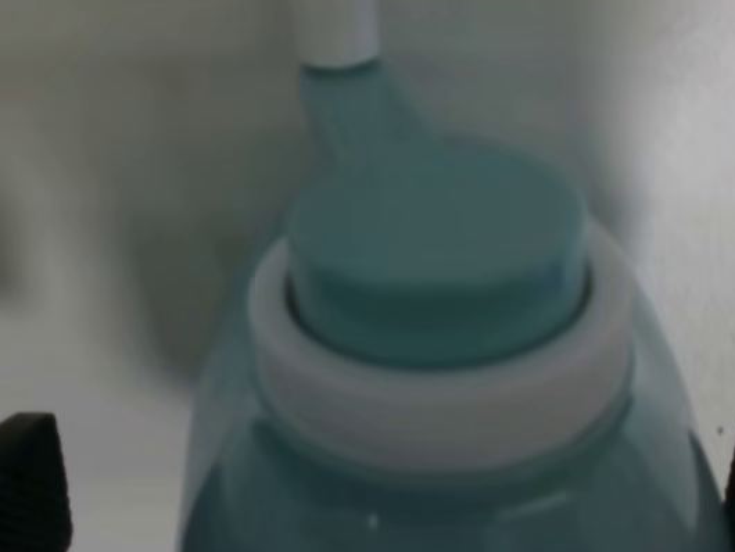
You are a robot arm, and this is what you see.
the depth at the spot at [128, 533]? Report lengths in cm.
~17.8 centimetres

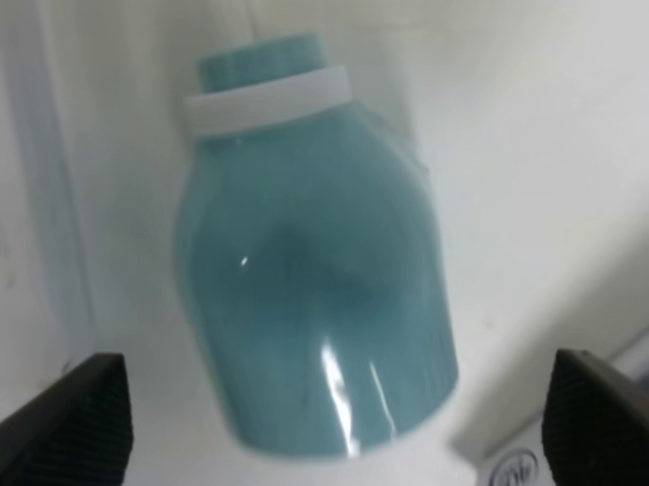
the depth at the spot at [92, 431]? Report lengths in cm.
~10.3 centimetres

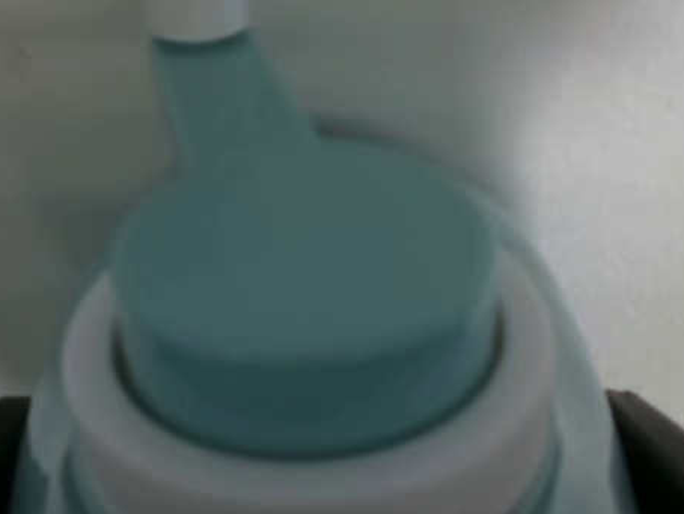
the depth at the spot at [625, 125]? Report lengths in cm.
~11.9 centimetres

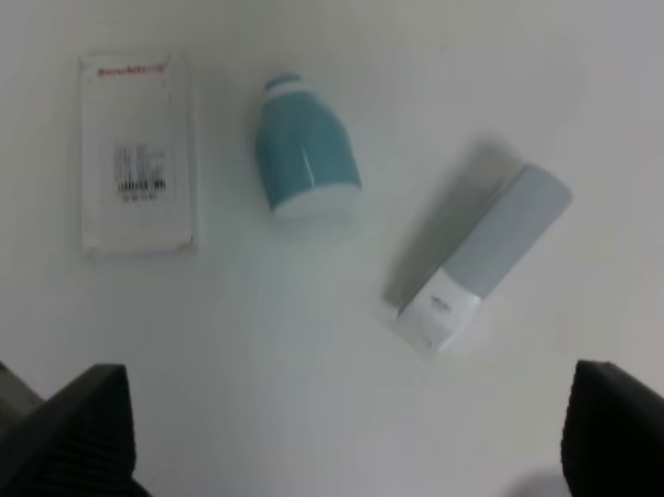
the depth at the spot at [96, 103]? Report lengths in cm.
~49.1 centimetres

